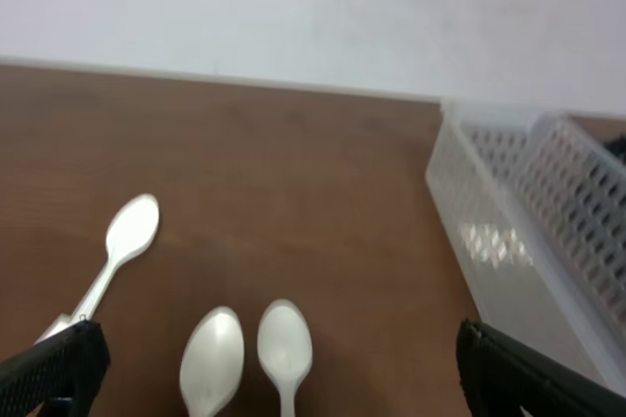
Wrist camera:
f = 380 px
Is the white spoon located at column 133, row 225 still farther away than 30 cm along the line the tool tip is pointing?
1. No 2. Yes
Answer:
1
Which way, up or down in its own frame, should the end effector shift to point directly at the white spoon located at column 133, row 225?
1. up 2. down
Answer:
2
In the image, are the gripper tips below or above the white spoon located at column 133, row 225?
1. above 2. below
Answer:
2
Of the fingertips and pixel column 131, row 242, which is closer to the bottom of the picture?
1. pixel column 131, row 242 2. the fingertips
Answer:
2
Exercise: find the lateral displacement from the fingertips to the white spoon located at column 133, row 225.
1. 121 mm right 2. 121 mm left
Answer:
2
